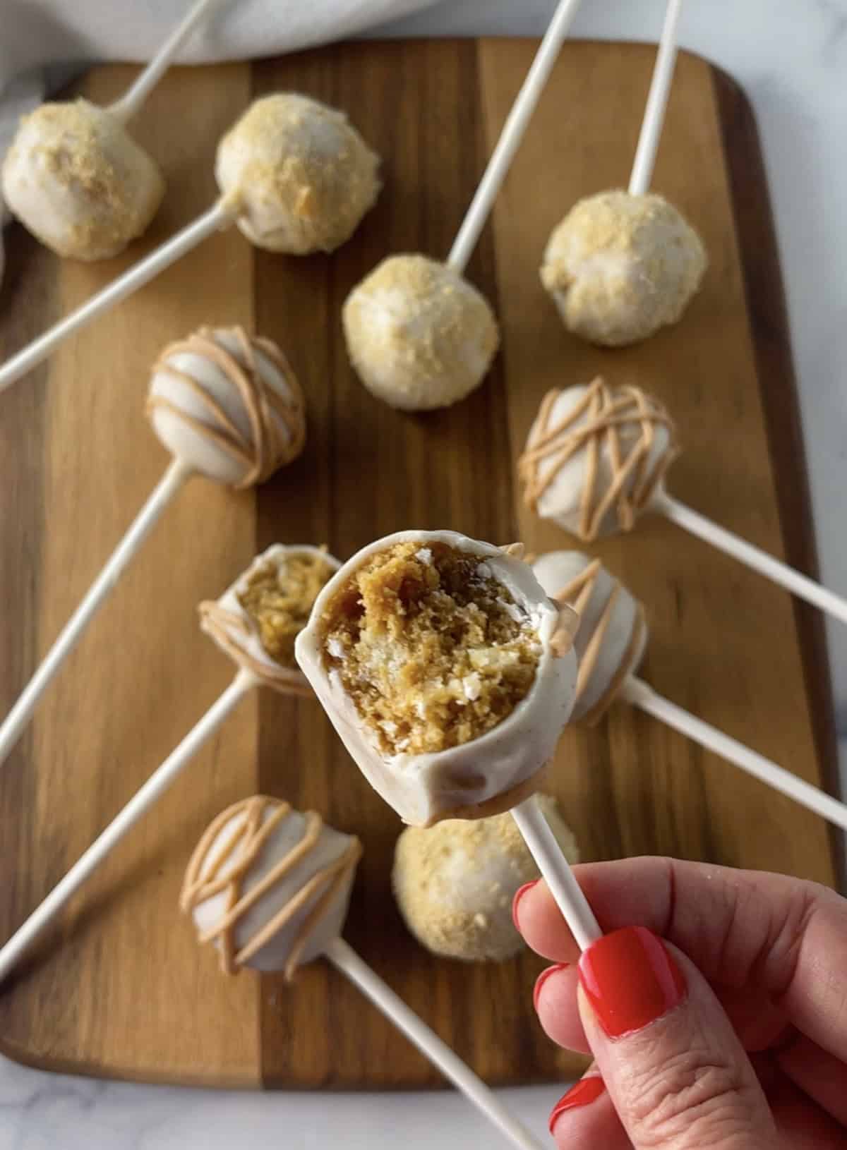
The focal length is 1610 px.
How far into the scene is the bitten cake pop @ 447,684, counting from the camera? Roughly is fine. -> That's 21cm.
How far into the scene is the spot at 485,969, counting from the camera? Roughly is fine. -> That's 33cm.
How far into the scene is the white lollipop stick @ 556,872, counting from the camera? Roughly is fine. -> That's 23cm.
